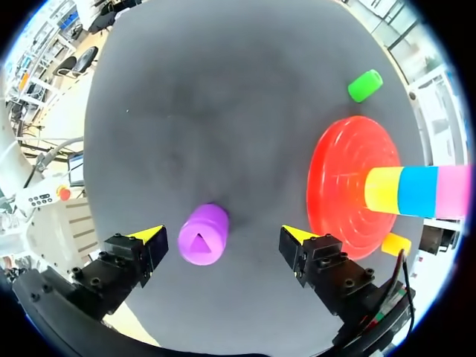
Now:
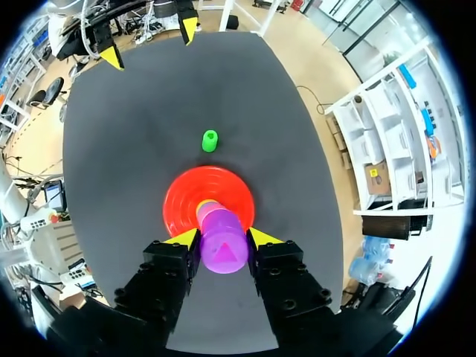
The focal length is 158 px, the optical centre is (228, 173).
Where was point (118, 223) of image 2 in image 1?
[193, 207]
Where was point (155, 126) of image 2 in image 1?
[277, 45]
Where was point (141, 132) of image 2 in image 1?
[255, 47]
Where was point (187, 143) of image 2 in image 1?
[332, 79]
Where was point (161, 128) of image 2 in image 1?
[289, 50]
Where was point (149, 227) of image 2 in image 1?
[271, 215]
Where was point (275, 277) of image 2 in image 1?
on the gripper
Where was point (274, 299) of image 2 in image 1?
on the gripper
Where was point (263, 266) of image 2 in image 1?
on the gripper
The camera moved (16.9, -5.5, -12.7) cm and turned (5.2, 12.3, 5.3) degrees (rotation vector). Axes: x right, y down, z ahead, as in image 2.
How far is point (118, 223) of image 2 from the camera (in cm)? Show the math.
Same point in image 1: (193, 207)
Lens distortion: too large to triangulate
Depth by eye ~ 25.4 cm
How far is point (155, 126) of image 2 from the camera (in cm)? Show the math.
Same point in image 1: (277, 45)
Lens distortion: too large to triangulate
Depth by eye ~ 29.5 cm
